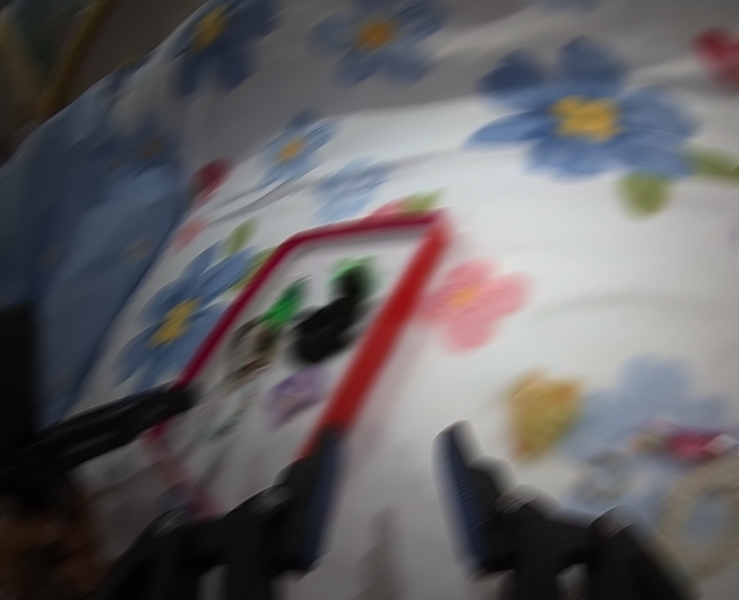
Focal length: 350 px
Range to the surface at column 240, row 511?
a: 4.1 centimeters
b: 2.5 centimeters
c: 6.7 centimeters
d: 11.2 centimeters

c

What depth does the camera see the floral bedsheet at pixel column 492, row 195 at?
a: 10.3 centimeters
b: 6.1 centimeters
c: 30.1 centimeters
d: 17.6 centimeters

c

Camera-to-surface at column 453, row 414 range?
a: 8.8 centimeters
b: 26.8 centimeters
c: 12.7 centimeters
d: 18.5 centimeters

d

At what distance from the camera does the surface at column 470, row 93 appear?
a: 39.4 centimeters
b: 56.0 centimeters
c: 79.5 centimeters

a

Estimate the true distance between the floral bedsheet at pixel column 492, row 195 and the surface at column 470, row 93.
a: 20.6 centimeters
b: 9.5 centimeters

a

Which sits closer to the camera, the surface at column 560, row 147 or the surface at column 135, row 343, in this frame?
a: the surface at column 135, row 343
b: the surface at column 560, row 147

b

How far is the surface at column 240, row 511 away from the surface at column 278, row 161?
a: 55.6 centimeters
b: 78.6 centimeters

a

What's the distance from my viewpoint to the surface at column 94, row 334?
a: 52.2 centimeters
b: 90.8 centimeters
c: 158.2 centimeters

a

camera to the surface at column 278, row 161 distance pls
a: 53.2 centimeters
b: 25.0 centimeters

a

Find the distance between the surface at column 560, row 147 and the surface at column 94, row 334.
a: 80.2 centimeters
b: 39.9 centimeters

a

